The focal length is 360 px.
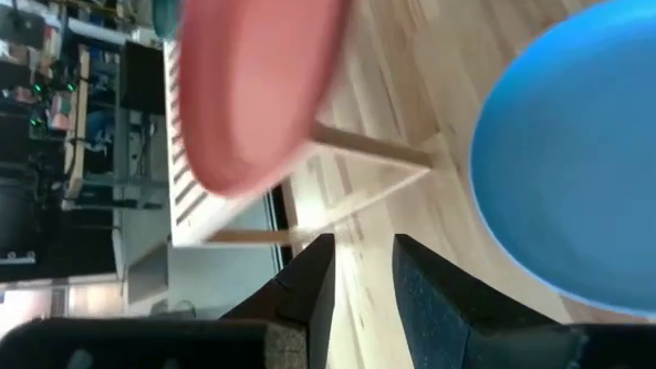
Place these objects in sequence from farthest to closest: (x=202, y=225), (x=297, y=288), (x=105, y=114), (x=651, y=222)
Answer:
(x=105, y=114) > (x=202, y=225) > (x=651, y=222) > (x=297, y=288)

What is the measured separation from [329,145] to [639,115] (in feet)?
0.69

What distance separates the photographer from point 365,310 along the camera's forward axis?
1.323ft

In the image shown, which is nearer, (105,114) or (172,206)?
(172,206)

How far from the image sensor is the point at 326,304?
0.260 feet

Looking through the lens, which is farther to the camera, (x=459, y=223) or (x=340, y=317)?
(x=340, y=317)

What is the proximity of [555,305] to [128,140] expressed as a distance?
12.707 ft

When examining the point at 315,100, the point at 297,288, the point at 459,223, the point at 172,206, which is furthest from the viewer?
the point at 172,206

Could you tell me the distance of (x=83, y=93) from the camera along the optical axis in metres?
3.30

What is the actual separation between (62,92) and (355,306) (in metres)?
4.02

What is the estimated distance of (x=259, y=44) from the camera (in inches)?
9.10

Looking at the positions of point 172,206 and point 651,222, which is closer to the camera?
point 651,222

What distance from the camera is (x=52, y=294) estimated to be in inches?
148.13

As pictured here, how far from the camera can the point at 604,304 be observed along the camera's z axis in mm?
213

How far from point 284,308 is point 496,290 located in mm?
41

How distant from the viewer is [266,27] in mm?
227

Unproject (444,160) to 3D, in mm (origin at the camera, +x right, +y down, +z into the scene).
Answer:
(113, -24, 347)

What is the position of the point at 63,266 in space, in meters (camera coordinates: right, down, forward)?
(-2.845, 0.882, 3.868)

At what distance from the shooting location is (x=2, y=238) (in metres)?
3.27

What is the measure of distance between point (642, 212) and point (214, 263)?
9.219 ft

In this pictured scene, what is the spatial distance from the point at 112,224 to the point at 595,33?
4942mm

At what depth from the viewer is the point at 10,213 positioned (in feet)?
10.75

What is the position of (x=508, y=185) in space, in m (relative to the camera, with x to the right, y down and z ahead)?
(0.144, 0.001, 0.282)
